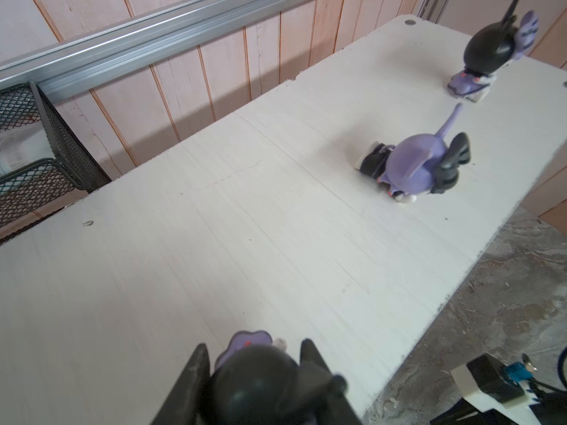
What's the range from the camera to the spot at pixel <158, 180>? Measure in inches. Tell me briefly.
Somewhere near 6.4 inches.
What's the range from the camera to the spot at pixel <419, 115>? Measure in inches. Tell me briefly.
Somewhere near 8.4 inches.
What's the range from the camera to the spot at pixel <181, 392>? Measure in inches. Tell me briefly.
Somewhere near 2.6 inches.
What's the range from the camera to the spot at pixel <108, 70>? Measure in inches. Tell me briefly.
Somewhere near 8.6 inches.
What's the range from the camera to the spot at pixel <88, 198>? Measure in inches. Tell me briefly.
Somewhere near 6.1 inches.
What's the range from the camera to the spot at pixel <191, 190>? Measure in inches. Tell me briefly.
Somewhere near 6.3 inches.
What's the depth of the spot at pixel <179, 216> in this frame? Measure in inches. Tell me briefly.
Its depth is about 5.8 inches.
